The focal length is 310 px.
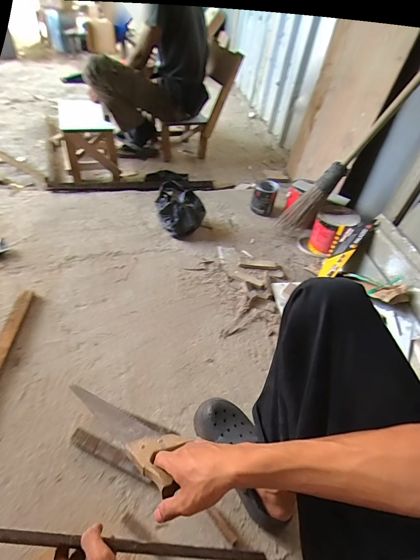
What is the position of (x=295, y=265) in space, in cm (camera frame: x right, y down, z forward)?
(33.0, -5.8, 119.8)

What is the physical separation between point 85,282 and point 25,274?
19.4 cm

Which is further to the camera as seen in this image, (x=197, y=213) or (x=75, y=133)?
(x=75, y=133)

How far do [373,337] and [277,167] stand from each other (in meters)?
1.641

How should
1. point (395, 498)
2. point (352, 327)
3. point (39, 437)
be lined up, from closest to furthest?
1. point (395, 498)
2. point (352, 327)
3. point (39, 437)

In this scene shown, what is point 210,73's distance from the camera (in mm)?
1582

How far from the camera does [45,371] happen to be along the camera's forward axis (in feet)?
2.654

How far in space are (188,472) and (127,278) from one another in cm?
78.4

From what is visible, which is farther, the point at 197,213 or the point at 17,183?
the point at 17,183

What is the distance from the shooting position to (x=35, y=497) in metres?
0.624

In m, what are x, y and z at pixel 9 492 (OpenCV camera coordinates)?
(-0.404, 0.429, 0.626)

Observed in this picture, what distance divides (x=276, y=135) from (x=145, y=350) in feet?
6.025

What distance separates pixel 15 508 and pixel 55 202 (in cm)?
109.7

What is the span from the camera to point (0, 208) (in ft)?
4.152

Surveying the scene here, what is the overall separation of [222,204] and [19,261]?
842 mm

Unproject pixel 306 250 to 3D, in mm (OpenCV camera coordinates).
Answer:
(390, -120, 1251)

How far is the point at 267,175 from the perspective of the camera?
179.2cm

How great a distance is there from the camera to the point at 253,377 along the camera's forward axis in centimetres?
85.5

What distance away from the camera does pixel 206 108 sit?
1.722 metres

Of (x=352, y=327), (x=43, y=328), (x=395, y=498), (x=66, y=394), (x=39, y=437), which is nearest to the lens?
(x=395, y=498)

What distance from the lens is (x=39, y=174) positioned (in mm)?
1500

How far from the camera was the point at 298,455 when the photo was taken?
13.44 inches

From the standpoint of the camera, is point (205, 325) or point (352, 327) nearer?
point (352, 327)
